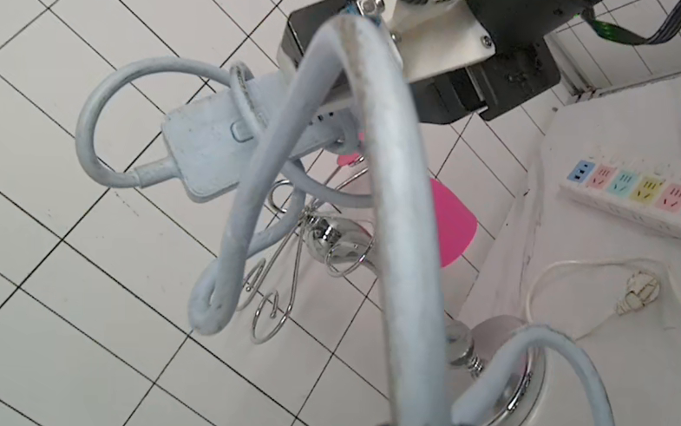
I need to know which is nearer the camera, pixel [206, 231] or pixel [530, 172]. Pixel [206, 231].
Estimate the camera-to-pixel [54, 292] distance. Approximately 24.5 inches.
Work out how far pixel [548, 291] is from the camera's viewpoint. Approximately 27.7 inches.
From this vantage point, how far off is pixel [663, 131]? Approximately 27.8 inches.
